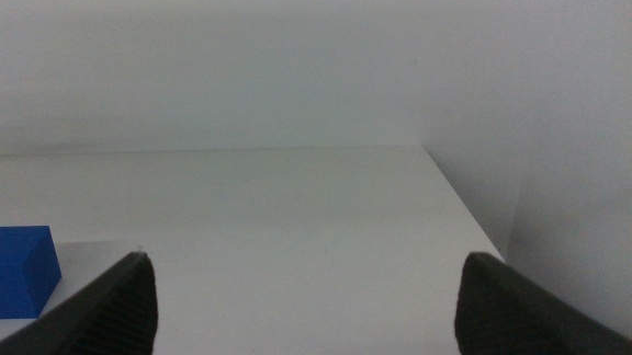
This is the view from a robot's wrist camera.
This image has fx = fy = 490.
**Exercise: find the lateral displacement from the fingertips to the blue cube at 6,273.**
Left 0.200 metres.

**By how much should the gripper move forward to bring its tips level with the blue cube at 6,273?**
~0.199 metres.

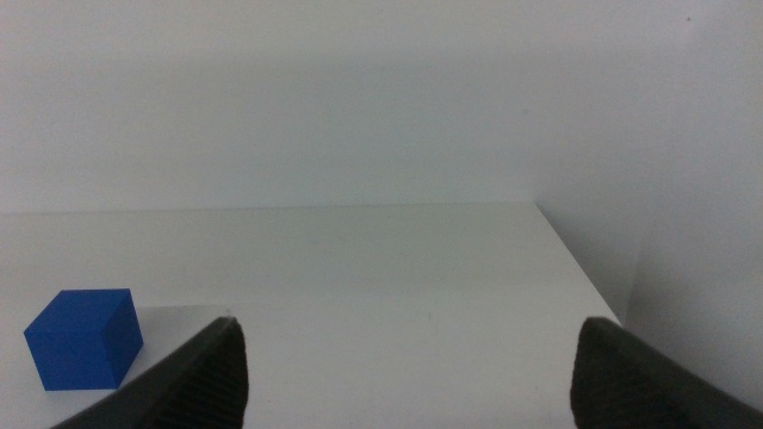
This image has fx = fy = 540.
**Exercise: find the lateral displacement from the fingertips to the blue cube at 82,340.**
Left 0.200 metres.

**By how much should the gripper move forward to bring its tips level with the blue cube at 82,340?**
~0.200 metres.

